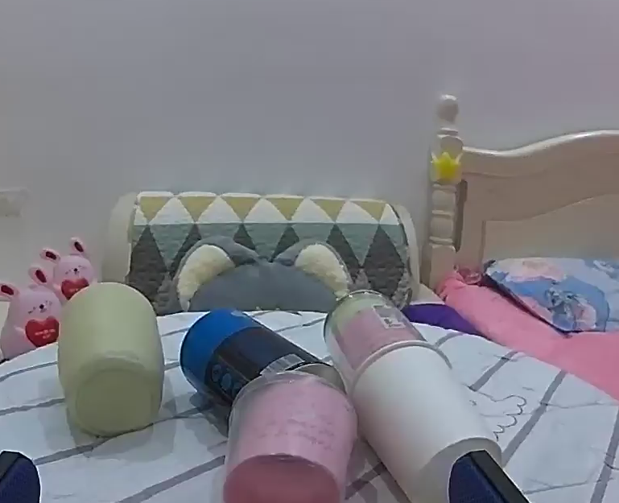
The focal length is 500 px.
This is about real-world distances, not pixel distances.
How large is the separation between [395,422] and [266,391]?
0.230ft

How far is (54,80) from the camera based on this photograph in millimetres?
1174

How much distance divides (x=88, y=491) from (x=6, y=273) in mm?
1300

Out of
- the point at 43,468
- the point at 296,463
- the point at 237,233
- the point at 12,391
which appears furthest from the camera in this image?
the point at 237,233

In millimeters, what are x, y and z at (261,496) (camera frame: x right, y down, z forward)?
(-19, 105, 196)

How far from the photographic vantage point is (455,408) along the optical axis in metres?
0.24

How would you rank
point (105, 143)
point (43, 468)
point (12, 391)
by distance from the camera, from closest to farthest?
point (43, 468), point (12, 391), point (105, 143)

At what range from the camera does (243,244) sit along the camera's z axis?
3.693 ft

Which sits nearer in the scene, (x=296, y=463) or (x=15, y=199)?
(x=296, y=463)

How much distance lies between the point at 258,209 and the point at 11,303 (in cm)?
65.9

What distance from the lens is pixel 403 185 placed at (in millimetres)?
1347

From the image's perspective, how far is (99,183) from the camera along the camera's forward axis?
49.16 inches

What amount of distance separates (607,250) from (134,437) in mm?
1626

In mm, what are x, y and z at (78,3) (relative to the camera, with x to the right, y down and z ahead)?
(-599, -704, 1138)

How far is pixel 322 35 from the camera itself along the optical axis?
124.3 centimetres

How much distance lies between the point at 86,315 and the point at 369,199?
1.09m

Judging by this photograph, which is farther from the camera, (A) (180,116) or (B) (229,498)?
(A) (180,116)

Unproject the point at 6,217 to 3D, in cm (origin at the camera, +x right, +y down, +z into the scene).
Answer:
(-85.7, -11.9, 123.1)

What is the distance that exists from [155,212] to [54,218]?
353 mm

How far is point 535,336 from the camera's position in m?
0.97

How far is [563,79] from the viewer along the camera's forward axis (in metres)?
1.35

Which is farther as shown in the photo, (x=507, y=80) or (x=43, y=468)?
(x=507, y=80)

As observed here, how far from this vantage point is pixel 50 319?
67.1 centimetres
